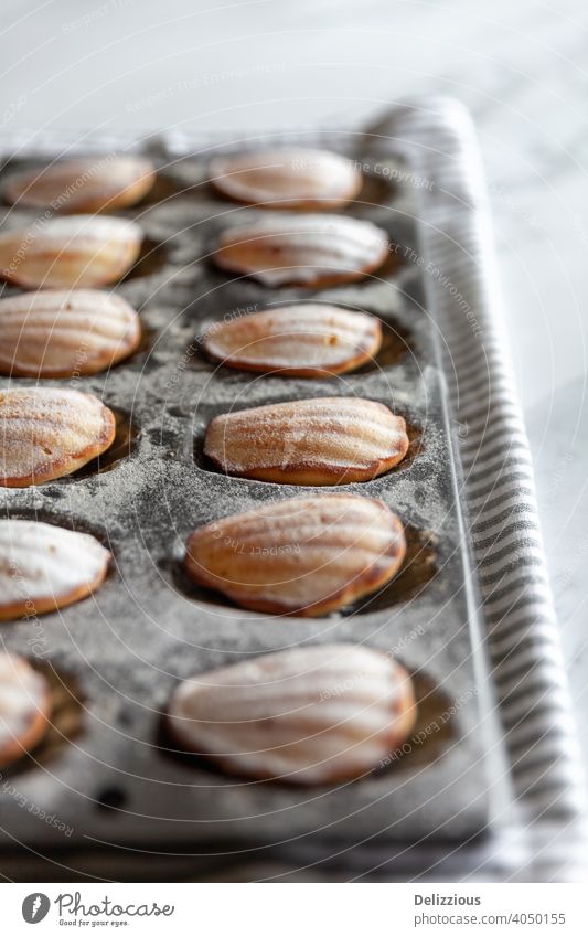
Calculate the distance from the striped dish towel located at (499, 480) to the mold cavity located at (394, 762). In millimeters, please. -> 112 mm
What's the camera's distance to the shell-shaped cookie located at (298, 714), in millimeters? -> 406 mm
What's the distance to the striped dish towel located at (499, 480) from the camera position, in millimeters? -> 478 mm
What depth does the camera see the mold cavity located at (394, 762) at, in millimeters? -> 403 mm
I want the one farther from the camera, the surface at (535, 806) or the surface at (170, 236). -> the surface at (170, 236)
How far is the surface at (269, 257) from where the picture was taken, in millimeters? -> 547 mm
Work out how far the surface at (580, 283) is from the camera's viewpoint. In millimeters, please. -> 592 mm
